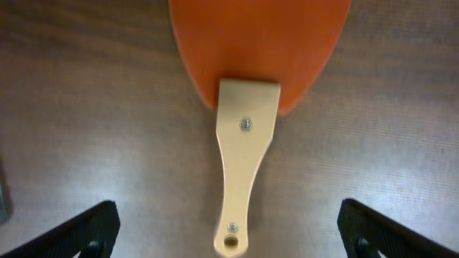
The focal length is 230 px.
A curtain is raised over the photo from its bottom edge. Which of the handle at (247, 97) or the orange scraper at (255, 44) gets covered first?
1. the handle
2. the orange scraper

1. the handle

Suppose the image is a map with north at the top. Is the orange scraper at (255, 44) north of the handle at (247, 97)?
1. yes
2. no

1. yes

